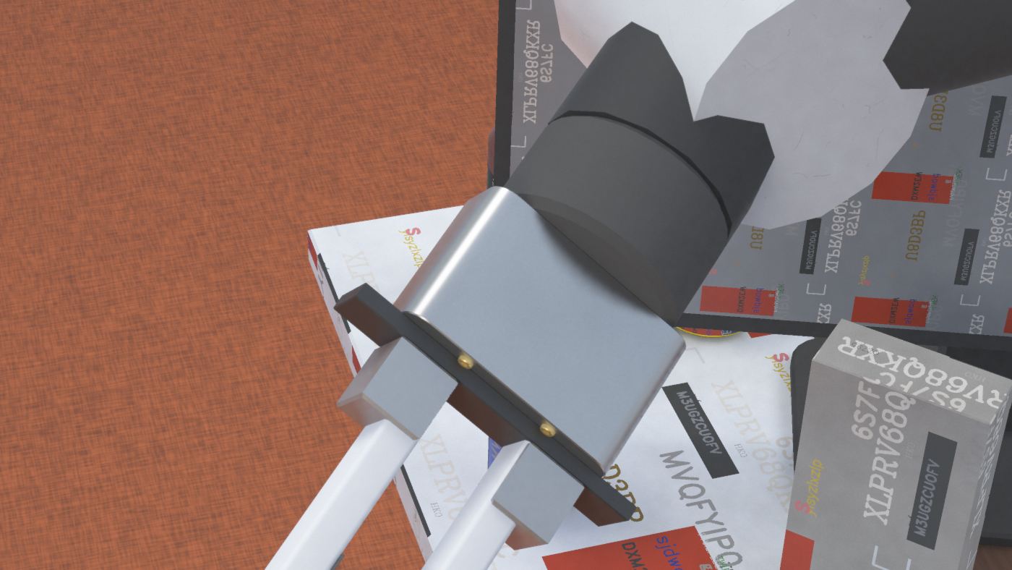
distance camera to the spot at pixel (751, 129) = 68.1 centimetres
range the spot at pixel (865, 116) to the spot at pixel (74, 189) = 243.0 centimetres
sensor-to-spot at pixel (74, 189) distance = 301.6 centimetres
